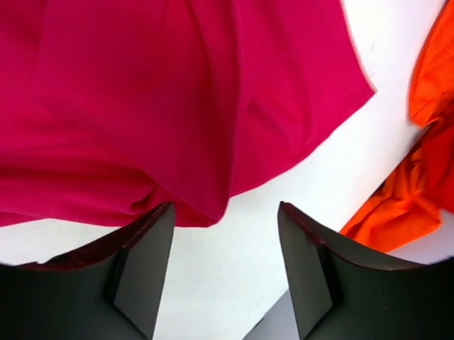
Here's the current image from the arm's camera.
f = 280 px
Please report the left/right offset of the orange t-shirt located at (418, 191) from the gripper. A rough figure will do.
Right 25 centimetres.
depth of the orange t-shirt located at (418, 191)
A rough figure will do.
Roughly 36 centimetres.
